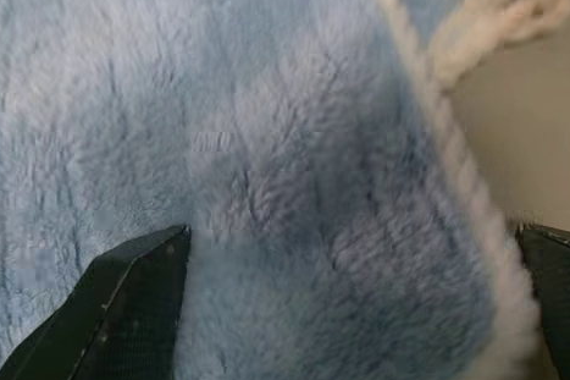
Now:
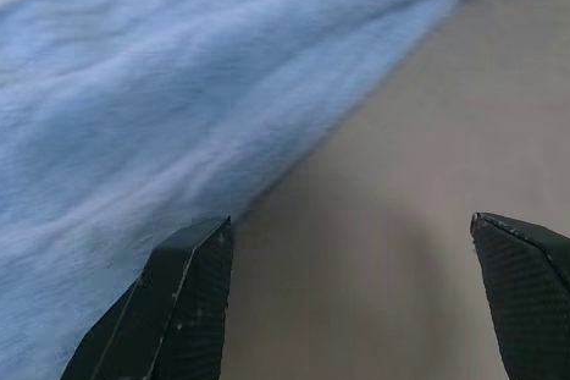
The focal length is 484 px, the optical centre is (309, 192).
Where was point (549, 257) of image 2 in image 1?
on the gripper
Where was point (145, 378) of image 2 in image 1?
on the gripper
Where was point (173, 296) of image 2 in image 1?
on the gripper
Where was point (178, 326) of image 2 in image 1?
on the gripper
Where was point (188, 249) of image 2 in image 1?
on the gripper
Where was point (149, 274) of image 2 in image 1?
on the gripper
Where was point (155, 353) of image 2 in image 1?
on the gripper
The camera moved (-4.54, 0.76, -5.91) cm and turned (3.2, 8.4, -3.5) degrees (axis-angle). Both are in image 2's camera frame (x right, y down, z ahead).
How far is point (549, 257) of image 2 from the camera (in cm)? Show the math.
Match in image 1: it moves with the camera, so can't triangulate
Estimated depth ≈ 7.4 cm
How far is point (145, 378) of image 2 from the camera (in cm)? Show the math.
Match in image 1: it moves with the camera, so can't triangulate
Estimated depth ≈ 5.8 cm
